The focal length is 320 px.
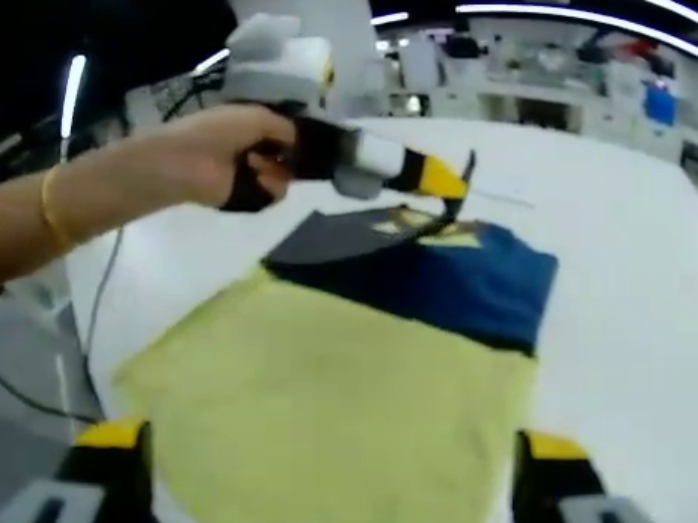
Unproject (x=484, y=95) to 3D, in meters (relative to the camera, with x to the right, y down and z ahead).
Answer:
(1.066, -1.295, 2.055)

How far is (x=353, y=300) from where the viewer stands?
0.315 metres

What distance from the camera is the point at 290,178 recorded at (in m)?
0.203

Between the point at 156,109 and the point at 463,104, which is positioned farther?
the point at 156,109

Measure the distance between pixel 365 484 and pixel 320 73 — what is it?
0.871 feet

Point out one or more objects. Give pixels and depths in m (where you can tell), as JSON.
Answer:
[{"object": "brown collar", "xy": [451, 237], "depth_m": 0.376}, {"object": "thin gold bracelet", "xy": [50, 210]}, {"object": "large white round-edged table", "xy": [676, 267]}]

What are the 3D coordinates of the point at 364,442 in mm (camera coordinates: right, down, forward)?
(12, 123, 191)

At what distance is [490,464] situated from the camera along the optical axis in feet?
0.516

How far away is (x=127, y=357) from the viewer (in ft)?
0.973

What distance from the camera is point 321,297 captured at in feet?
1.078

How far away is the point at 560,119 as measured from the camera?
7.795 feet

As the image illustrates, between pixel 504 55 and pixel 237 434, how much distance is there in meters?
6.379

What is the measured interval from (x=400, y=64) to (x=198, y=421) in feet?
8.804

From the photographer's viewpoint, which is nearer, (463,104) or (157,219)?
(157,219)

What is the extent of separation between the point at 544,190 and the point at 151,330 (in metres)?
0.632

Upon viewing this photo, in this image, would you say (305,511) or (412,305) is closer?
(305,511)

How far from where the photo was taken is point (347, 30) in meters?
2.520

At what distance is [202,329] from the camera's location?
31.6 cm
